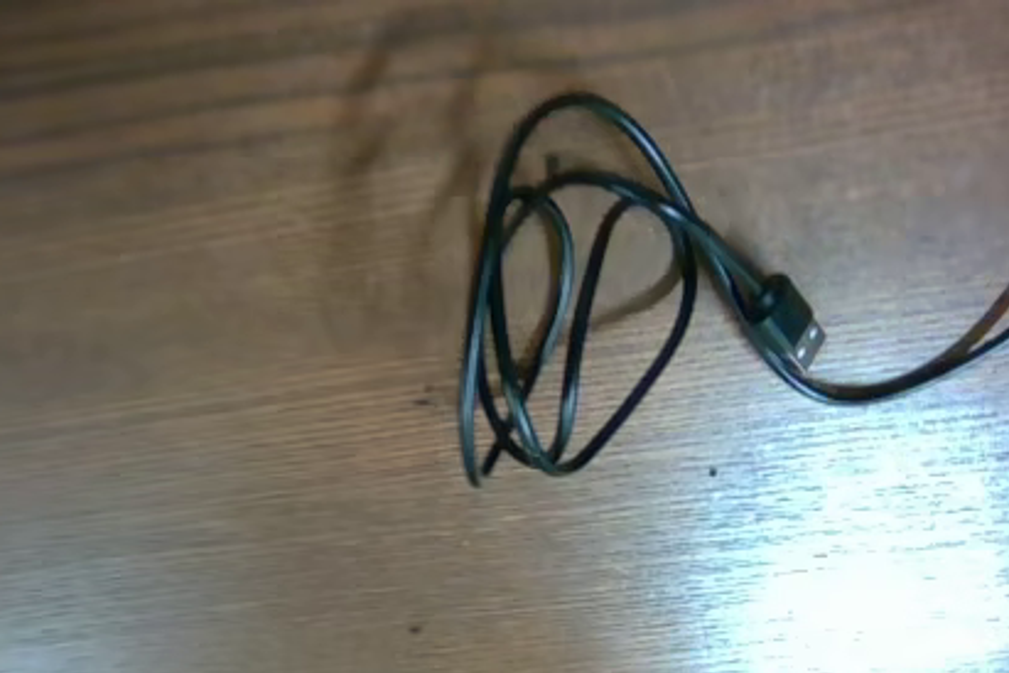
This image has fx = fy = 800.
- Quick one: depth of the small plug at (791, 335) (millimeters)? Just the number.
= 202
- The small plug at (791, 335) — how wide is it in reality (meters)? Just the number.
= 0.015
